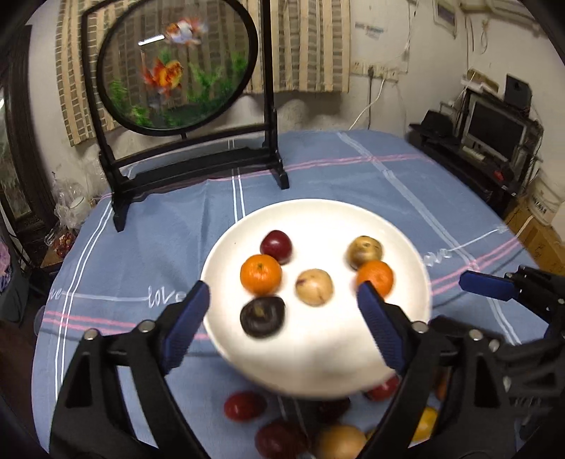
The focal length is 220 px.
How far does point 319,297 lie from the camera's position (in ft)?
0.679

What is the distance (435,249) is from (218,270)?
0.306 m

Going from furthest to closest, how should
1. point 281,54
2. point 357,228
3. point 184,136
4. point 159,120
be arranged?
1. point 281,54
2. point 184,136
3. point 159,120
4. point 357,228

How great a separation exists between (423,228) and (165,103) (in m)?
0.490

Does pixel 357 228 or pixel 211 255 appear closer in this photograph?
pixel 211 255

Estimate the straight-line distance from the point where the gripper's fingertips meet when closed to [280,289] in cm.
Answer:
11.5

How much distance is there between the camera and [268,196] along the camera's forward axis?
39.1 centimetres

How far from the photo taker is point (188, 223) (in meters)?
0.326

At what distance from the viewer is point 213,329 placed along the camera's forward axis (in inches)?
7.02

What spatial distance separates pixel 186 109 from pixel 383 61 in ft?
3.709

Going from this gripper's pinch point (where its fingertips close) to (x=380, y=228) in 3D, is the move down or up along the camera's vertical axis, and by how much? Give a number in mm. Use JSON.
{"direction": "up", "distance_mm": 29}

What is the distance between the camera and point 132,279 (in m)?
0.246

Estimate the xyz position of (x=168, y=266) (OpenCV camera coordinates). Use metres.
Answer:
(-0.152, 0.057, 0.259)

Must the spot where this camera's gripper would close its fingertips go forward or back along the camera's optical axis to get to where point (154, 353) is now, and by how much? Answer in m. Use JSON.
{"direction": "back", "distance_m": 0.071}

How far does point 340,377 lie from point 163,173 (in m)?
0.440

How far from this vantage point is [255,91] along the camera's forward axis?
0.814 metres

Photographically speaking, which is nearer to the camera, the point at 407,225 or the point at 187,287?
the point at 187,287

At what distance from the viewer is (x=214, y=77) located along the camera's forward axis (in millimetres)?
304

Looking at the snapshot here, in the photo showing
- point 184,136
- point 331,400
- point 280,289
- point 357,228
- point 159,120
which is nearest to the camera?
point 331,400

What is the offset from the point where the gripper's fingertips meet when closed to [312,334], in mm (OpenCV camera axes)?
(31, 77, 67)

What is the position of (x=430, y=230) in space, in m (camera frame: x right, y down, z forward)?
(0.240, 0.010, 0.294)

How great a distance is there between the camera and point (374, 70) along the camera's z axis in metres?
0.883

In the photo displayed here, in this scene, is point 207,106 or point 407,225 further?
point 207,106

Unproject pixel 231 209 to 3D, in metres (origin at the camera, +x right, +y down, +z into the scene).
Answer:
(-0.087, -0.025, 0.361)

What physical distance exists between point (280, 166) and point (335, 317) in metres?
0.292

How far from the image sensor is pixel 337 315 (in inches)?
8.36

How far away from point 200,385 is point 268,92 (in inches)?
17.66
